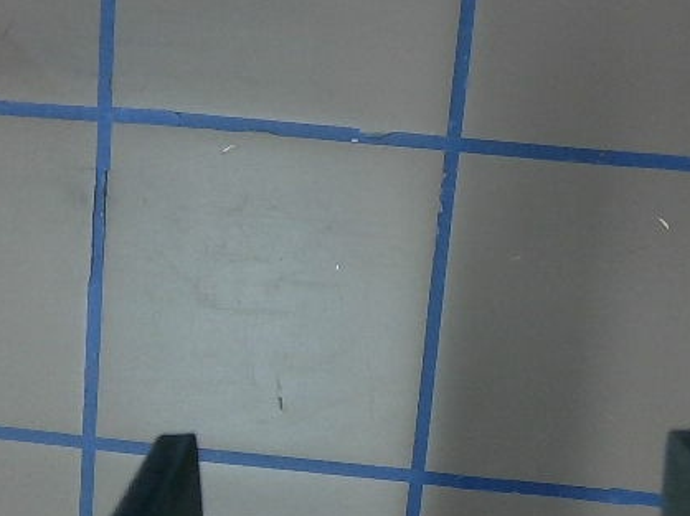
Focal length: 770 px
- estimated depth of pixel (x=527, y=20): 504 mm
- 3D dist pixel (x=532, y=439) to pixel (x=121, y=248): 319 mm
- estimated depth of pixel (x=86, y=287): 554 mm
- lens-to-pixel (x=121, y=248) distance: 548 mm
- pixel (x=210, y=256) distance from lens: 544 mm
- pixel (x=474, y=473) z distance from camera: 549 mm
- viewer distance to pixel (x=342, y=201): 530 mm
